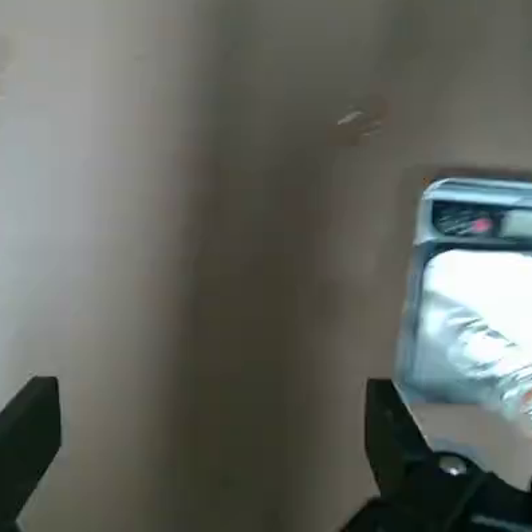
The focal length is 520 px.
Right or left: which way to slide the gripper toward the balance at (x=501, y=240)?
Right

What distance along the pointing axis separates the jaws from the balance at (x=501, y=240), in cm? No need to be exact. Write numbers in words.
Thirty centimetres

